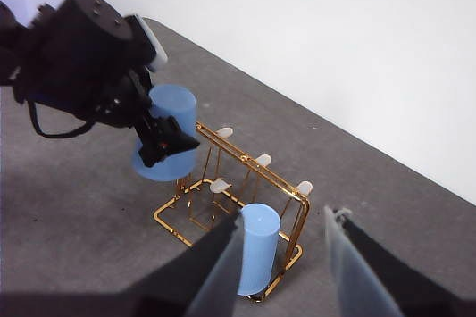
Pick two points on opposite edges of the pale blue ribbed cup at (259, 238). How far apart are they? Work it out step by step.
Actual size ≈ 12.7 cm
Opposite edges: (257, 292), (261, 203)
Size in pixels = √((261 - 257)² + (292 - 203)²) = 89 px
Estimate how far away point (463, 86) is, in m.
0.79
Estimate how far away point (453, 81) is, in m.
0.80
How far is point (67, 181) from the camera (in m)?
0.66
